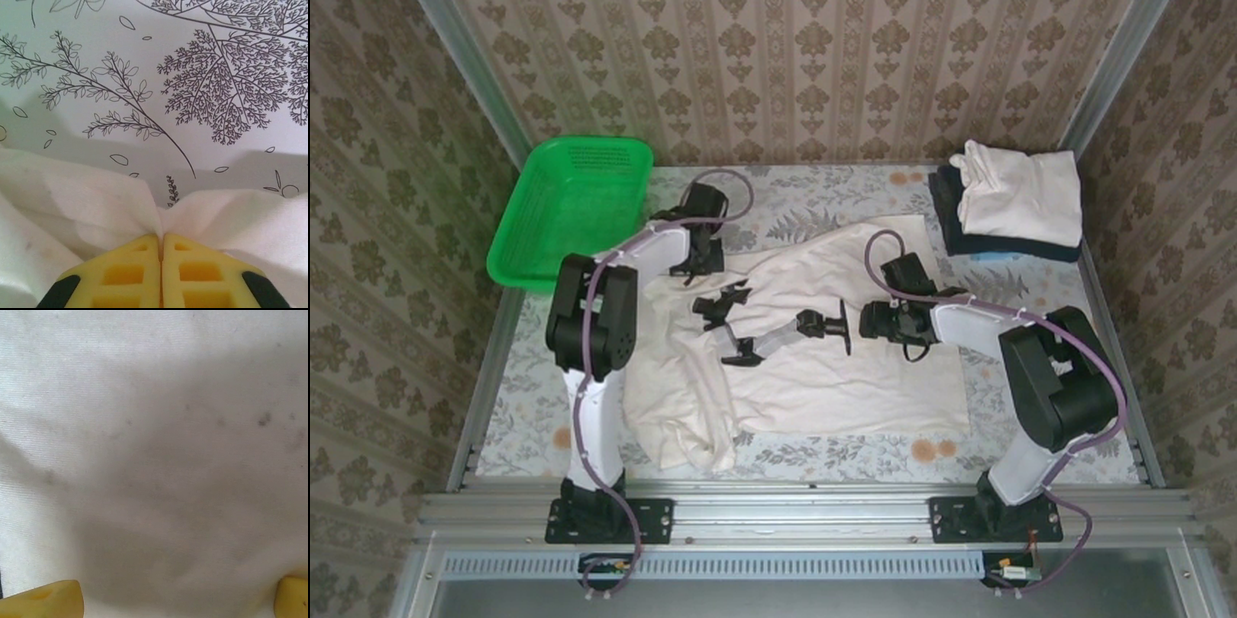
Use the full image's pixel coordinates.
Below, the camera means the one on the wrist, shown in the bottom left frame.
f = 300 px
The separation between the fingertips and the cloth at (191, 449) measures 4.5cm.
